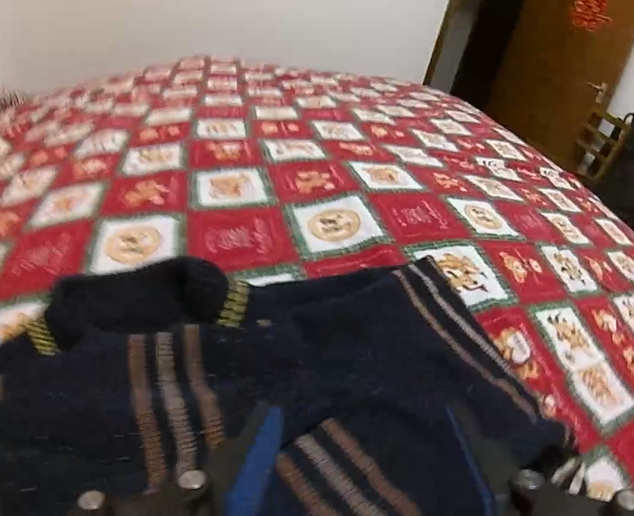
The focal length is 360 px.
camera range to the door near (563, 46) ... 67in.
distance from camera to the spot at (291, 96) ... 30in.
distance camera to the spot at (313, 24) ... 66in.
deeper object, the spot at (124, 250) vs the spot at (560, 47) ... The spot at (560, 47).
how much farther the spot at (495, 242) is than the spot at (616, 435) ... 7in.
the spot at (613, 340) camera depth ... 12in.
